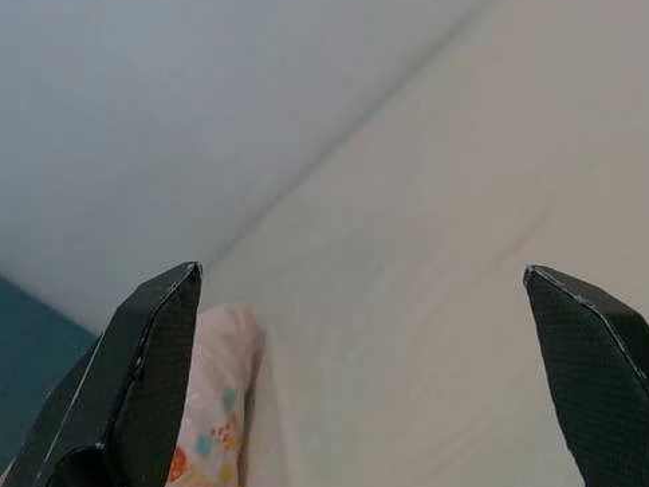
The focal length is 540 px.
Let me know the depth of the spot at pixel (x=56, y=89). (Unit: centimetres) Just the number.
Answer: 85.5
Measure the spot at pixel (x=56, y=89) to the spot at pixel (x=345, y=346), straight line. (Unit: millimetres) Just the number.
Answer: 656
